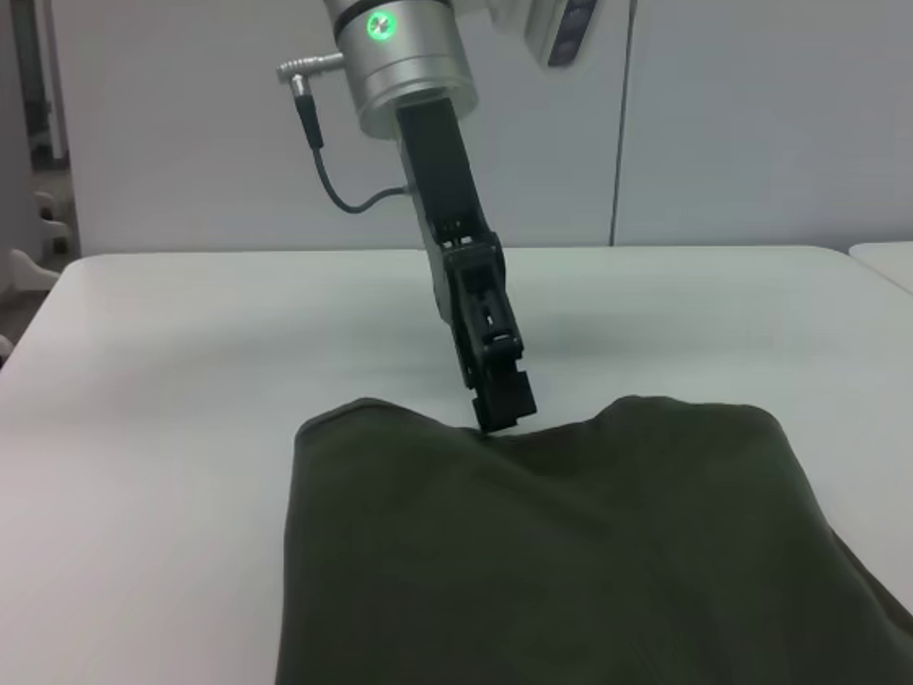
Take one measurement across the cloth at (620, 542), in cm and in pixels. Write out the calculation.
Physical size ≈ 21.9 cm
Edge pixels: (286, 542), (840, 542)
Size in pixels = 840 - 286 = 554 px
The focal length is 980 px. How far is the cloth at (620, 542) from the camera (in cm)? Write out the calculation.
Depth = focal length · physical size / size in pixels = 980 · 21.9 / 554 = 38.7 cm
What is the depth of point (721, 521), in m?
0.410
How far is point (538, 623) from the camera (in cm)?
35.1
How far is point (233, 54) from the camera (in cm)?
69.0
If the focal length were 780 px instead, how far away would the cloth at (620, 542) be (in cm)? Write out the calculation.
Depth = focal length · physical size / size in pixels = 780 · 21.9 / 554 = 30.8 cm
